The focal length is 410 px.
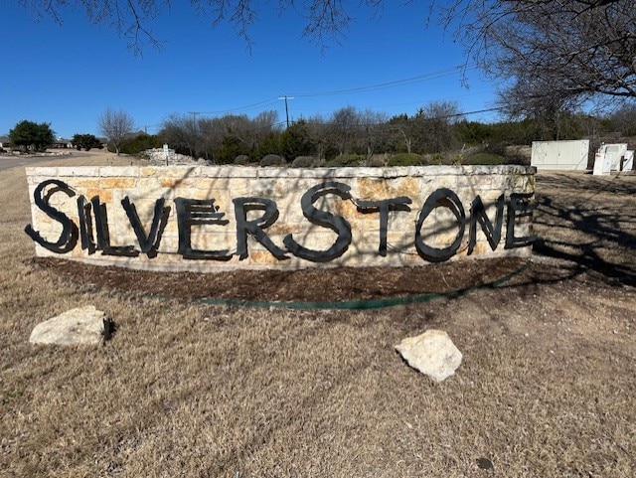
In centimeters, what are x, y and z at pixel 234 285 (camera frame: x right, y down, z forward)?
(-95, 53, 465)

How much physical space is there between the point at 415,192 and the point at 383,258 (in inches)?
36.9

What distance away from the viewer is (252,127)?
49.9 m

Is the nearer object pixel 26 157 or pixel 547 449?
pixel 547 449

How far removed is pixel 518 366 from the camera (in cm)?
310

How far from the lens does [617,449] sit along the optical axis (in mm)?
2260

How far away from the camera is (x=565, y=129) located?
1680 cm

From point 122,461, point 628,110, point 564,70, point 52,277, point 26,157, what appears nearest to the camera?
point 122,461

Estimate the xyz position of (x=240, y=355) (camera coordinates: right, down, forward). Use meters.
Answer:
(-0.61, 0.91, 3.24)

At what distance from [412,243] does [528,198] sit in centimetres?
198

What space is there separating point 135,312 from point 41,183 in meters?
2.87

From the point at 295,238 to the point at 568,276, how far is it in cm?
349

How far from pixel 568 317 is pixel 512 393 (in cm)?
168

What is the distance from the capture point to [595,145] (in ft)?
81.7

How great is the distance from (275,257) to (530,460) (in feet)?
11.5

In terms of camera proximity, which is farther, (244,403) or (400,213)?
(400,213)

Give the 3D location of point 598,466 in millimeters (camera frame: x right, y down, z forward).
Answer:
(1465, 1187, 2146)

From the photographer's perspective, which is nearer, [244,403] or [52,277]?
[244,403]

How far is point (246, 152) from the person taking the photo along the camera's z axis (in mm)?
41469

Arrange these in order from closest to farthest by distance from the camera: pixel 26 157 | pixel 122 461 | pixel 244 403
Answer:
1. pixel 122 461
2. pixel 244 403
3. pixel 26 157

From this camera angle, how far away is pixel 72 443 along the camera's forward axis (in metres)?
2.24

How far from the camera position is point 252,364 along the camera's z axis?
3.11 m

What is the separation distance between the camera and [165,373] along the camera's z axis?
9.69ft
